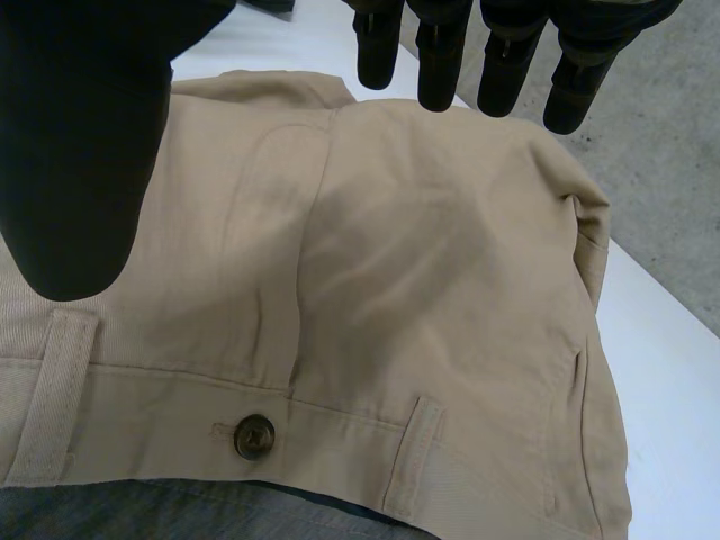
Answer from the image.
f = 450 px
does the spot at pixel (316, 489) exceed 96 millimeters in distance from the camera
Yes.

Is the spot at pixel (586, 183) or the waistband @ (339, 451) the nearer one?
the waistband @ (339, 451)

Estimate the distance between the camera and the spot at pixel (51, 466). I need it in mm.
138 millimeters or so.

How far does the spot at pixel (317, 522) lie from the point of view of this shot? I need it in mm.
About 184 millimeters.

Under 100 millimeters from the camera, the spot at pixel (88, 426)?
No.

